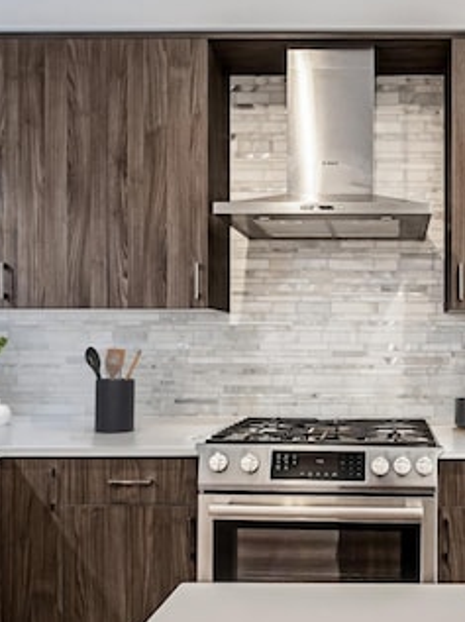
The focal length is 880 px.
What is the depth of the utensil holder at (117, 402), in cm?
340.4
